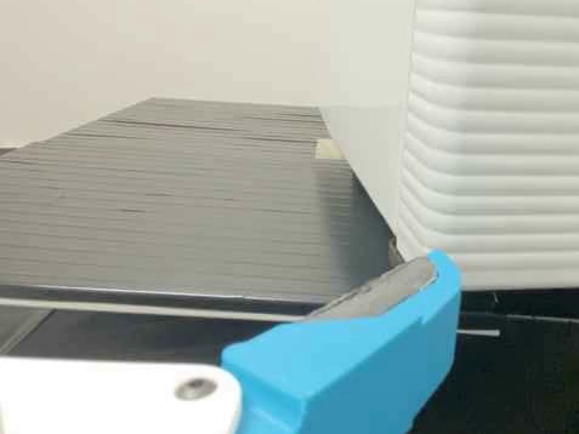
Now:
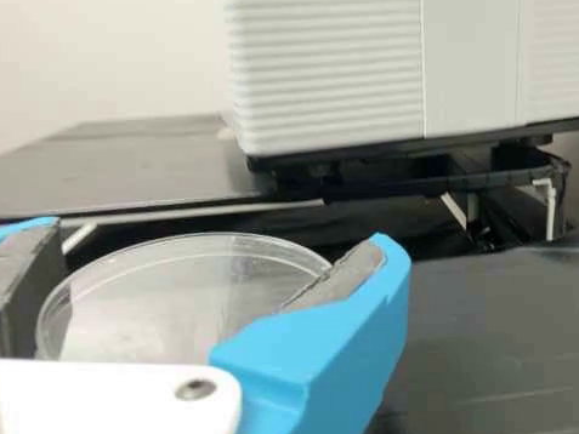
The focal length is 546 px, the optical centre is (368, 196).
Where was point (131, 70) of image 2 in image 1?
[211, 43]
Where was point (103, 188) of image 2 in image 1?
[170, 240]
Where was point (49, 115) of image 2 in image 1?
[113, 81]
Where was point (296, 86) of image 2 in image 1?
[532, 185]
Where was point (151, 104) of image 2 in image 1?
[227, 84]
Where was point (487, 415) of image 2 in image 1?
out of view
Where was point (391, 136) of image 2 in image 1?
out of view
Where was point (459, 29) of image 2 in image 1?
out of view
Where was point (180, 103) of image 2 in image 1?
[259, 87]
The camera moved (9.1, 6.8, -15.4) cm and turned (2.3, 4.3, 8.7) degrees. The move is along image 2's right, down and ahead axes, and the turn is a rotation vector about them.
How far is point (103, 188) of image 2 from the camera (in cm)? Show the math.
Match in image 1: (170, 240)
Lens distortion: small
Without the rotation = (170, 240) rotated by (-2.3, -4.3, -8.7) degrees = (132, 297)
Parallax in y = 297 - 188 = 109 px
Pixels from centre = 297 - 196 = 101 px
Depth = (focal length * move down - pixels from centre * move ahead) / parallax = (546 * 6.8 - 101 * (-15.4)) / 109 = (3712.8 - (-1555.4)) / 109 = 5268.2 / 109 = 48.3 cm
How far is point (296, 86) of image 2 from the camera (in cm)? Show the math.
Match in image 1: (532, 185)
Lens distortion: small
Without the rotation = (532, 185) rotated by (-2.3, -4.3, -8.7) degrees = (486, 186)
Parallax in x = 486 - 296 = 190 px
Pixels from centre = 486 - 368 = 118 px
Depth = (focal length * move right - pixels from centre * move ahead) / parallax = (546 * 9.1 - 118 * (-15.4)) / 190 = (4968.6 - (-1817.2)) / 190 = 6785.8 / 190 = 35.7 cm
